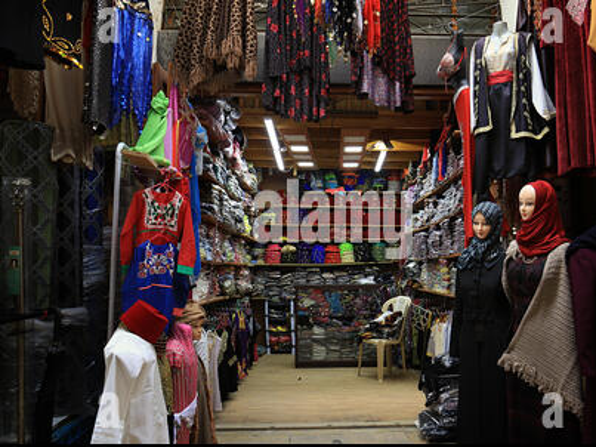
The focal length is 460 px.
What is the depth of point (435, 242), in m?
5.60
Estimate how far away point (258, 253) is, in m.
8.00
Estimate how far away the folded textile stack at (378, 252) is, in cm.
802.3
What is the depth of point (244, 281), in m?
6.34
